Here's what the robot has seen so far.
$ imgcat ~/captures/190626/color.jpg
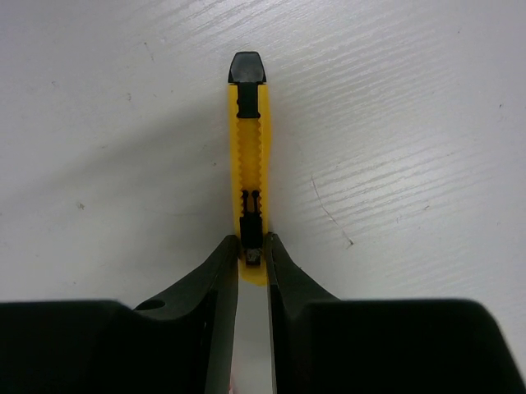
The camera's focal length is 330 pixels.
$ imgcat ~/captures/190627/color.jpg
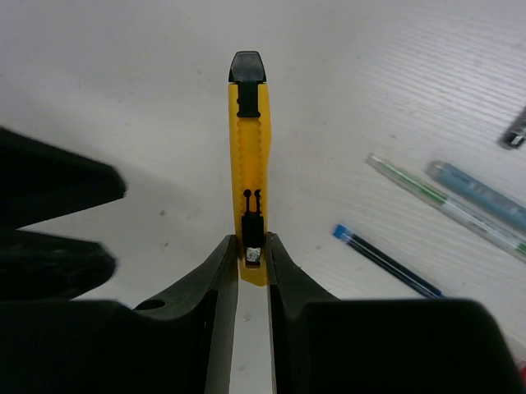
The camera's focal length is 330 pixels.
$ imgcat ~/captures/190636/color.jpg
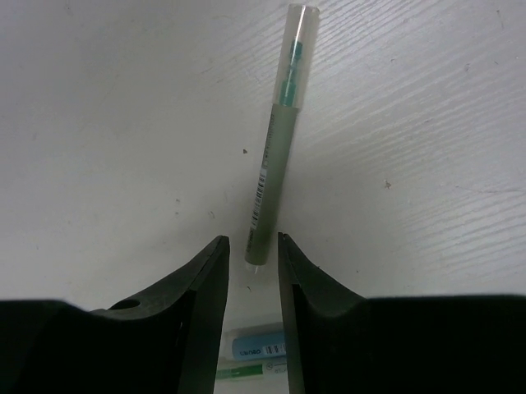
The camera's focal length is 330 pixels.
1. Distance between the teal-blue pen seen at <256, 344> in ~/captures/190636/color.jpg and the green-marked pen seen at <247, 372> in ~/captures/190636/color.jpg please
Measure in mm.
23
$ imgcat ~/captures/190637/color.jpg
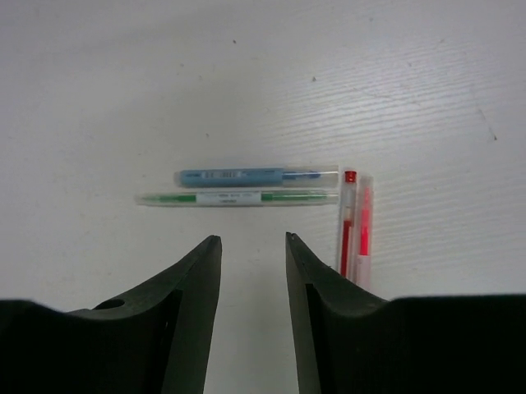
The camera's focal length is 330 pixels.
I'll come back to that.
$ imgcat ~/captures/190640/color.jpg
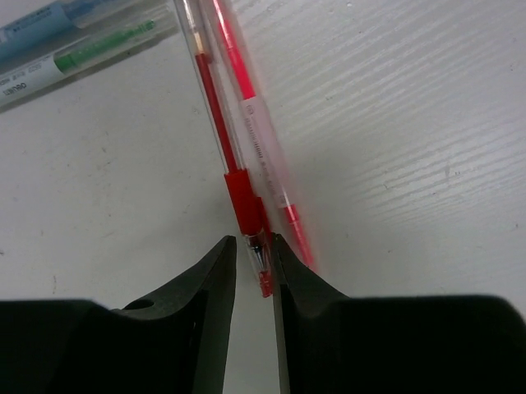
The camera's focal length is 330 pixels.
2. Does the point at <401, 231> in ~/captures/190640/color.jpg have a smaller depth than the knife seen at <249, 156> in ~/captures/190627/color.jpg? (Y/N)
N
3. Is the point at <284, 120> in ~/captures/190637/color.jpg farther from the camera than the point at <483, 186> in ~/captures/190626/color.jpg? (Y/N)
Y
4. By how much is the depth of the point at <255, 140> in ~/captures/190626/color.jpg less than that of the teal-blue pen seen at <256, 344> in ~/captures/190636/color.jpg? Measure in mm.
45
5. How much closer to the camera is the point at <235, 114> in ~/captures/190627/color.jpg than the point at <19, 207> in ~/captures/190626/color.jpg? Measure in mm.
20
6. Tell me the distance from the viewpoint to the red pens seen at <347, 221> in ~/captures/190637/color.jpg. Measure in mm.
221
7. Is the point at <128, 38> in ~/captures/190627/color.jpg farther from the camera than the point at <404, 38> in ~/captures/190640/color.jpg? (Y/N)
Y
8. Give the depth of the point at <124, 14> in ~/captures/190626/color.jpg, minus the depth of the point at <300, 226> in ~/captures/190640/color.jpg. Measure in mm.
-40
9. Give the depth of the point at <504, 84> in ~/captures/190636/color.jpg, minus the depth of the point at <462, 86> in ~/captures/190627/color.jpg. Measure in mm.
-67
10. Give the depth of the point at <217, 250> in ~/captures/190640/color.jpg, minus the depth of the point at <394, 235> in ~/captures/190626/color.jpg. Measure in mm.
-31
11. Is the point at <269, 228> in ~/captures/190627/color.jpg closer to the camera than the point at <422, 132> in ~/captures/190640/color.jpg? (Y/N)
N
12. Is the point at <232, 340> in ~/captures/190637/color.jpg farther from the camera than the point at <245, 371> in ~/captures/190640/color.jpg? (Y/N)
Y
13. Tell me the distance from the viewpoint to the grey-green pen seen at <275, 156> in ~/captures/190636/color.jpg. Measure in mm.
145
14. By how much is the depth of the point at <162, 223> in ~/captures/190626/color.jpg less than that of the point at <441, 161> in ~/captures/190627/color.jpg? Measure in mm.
56
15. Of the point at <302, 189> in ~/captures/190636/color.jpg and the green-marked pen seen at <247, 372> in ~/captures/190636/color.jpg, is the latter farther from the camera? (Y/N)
Y
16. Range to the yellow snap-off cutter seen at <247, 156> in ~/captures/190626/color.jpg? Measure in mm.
129
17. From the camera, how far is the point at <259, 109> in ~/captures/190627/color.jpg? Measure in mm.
123
